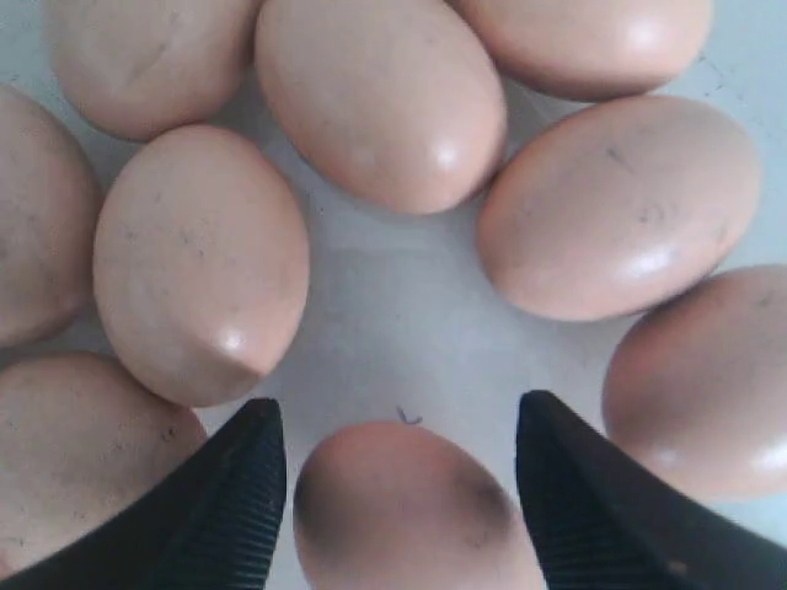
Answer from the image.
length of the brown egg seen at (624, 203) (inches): 2.1
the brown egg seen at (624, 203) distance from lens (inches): 4.2
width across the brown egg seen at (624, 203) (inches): 1.5
